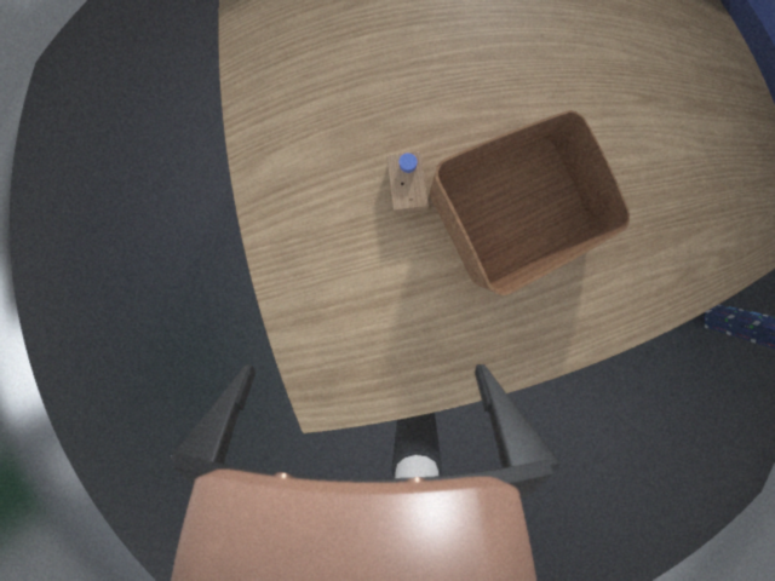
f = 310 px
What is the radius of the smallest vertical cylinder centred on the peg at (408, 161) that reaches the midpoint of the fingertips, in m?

0.180

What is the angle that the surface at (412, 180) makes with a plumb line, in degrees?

90

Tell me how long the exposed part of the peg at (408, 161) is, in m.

0.017

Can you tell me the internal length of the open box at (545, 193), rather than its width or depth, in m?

0.230

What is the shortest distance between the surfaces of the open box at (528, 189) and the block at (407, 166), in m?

0.007

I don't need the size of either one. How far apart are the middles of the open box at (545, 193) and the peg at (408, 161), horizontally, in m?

0.177

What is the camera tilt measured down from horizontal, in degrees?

82

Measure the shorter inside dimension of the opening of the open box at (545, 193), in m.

0.171

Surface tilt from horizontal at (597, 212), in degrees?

90

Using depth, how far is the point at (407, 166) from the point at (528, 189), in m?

0.197

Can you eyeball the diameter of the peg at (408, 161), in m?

0.025

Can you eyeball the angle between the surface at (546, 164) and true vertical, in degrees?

90

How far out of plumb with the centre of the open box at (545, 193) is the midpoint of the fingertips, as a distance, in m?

0.225

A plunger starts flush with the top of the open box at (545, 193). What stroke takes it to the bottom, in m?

0.107

